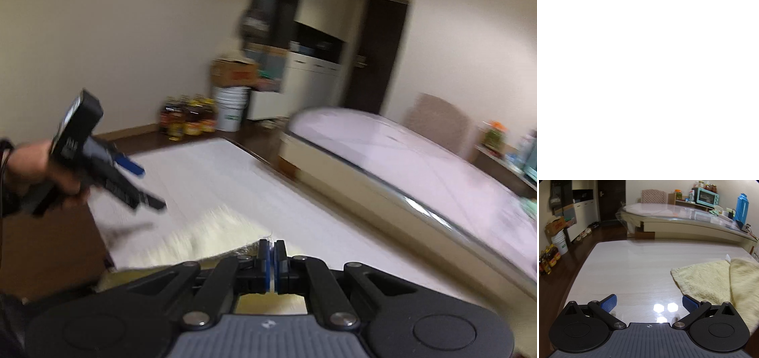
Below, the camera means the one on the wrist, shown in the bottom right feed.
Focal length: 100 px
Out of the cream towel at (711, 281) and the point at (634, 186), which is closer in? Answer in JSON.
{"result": "cream towel at (711, 281)"}
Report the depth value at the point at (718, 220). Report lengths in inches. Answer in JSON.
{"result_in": 19.6}
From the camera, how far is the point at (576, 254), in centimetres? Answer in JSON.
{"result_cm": 150.1}
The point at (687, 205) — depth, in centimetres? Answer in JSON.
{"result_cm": 138.1}
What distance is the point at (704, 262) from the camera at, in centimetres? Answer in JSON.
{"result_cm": 29.0}
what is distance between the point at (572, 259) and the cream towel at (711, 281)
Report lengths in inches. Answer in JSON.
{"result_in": 72.9}
